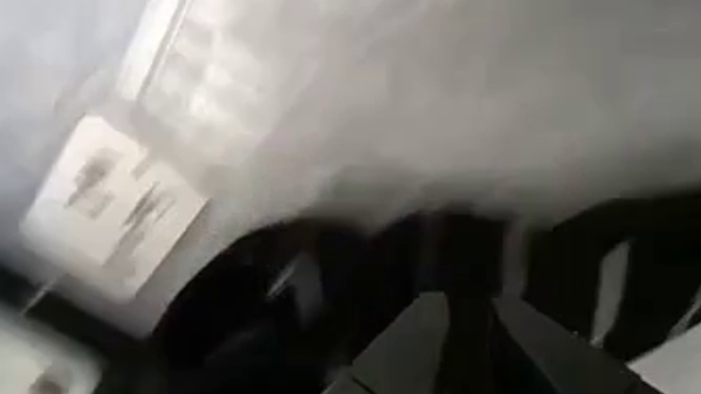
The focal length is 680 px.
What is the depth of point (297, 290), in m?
0.157
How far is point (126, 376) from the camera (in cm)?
17.6
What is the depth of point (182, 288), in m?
0.169
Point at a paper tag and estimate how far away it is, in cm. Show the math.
Pixel: (115, 209)
Edges: (50, 171), (171, 250)
Size in pixels = √((171 − 50)² + (250 − 171)²) = 145 px
Actual size ≈ 3.3 cm
Distance = focal length × actual size / size in pixels = 680 × 3.3 / 145 = 15.5 cm
